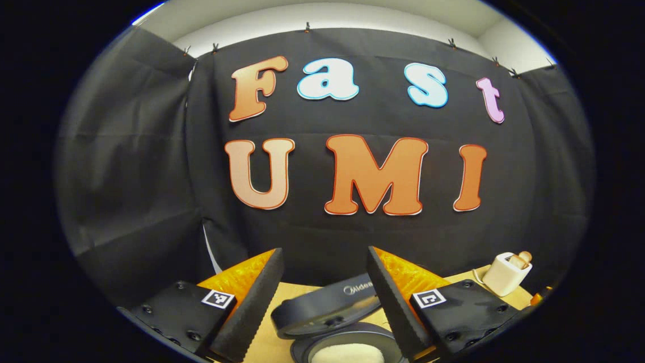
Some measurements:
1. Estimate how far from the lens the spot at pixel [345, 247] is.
~66.6 cm.
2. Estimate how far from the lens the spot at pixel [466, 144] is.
~55.3 cm.
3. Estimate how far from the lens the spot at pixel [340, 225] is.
~65.5 cm.
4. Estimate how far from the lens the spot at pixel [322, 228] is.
~66.7 cm.
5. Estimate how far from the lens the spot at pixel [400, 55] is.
~53.9 cm.
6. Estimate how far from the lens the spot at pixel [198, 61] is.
~62.8 cm.
